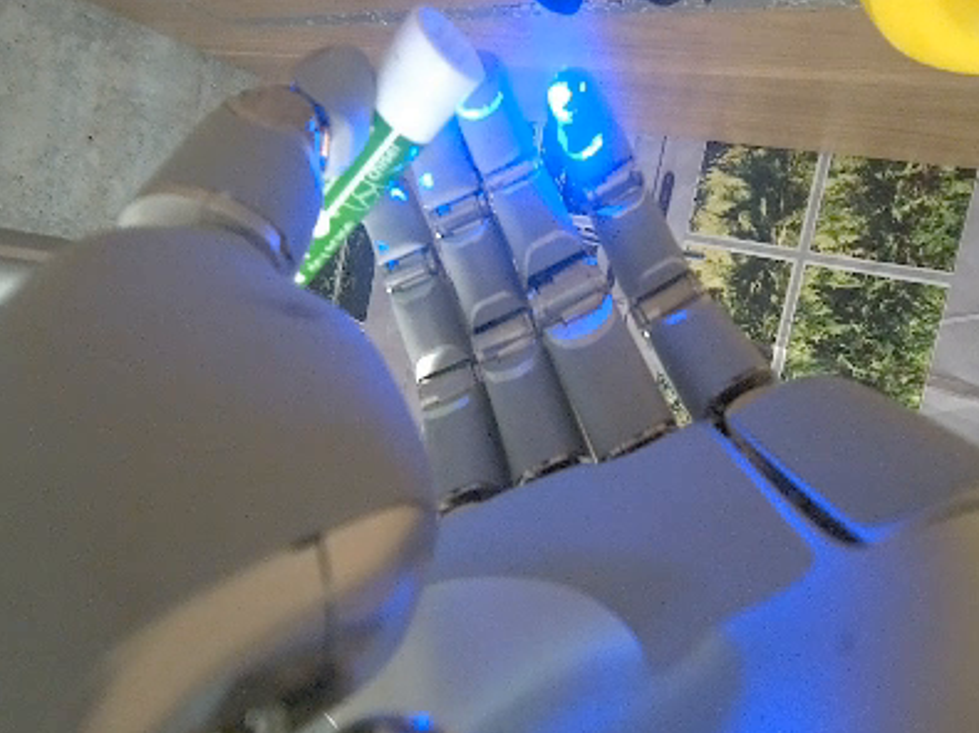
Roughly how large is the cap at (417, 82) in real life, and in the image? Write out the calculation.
Real span ~ 2.4 cm
Endpoints: (387, 120), (458, 31)
Span in pixels = sqrt((458 - 387)**2 + (120 - 31)**2) = 114 px
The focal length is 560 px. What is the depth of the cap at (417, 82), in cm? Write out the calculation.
Depth = focal length * real span / span in pixels = 560 * 2.4 / 114 = 11.8 cm
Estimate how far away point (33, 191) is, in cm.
70.4
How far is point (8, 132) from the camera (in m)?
0.675
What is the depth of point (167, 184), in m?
0.079
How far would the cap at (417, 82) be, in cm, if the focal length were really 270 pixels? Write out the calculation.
Depth = focal length * real span / span in pixels = 270 * 2.4 / 114 = 5.7 cm
